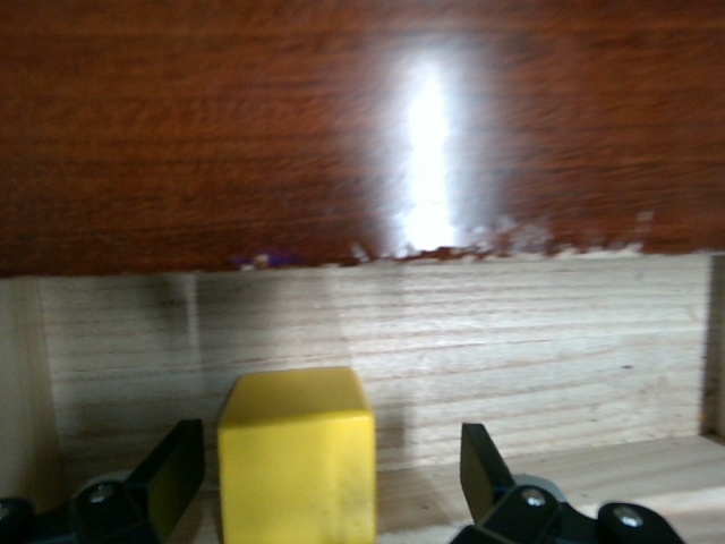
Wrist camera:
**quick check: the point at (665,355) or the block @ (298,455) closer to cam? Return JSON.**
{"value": "block @ (298,455)"}

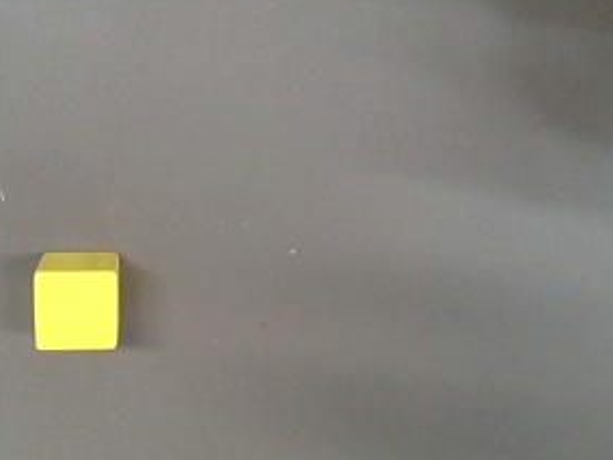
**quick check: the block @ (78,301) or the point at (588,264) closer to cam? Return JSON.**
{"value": "block @ (78,301)"}

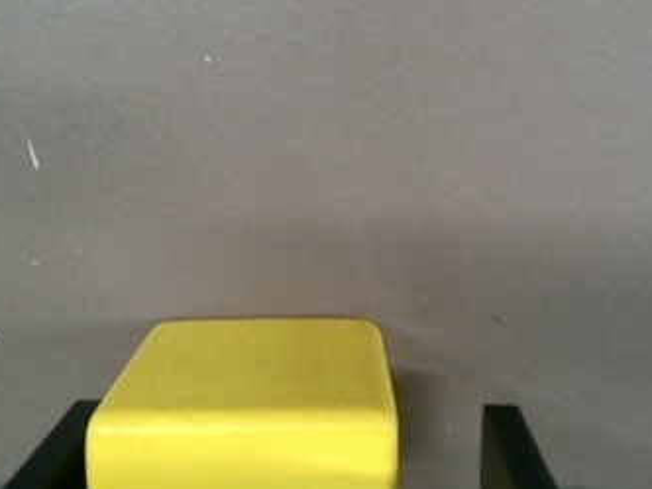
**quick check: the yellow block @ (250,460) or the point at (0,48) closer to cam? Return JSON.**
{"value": "yellow block @ (250,460)"}

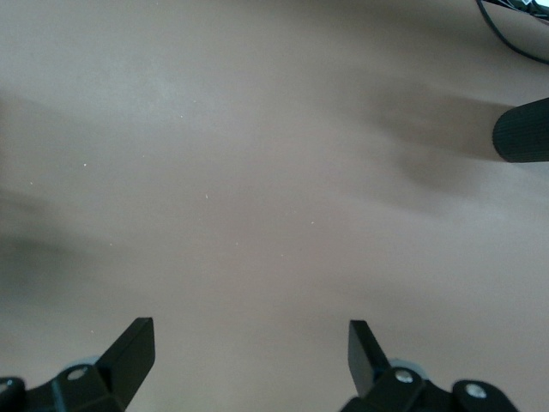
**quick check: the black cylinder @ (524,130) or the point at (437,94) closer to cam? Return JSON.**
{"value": "black cylinder @ (524,130)"}

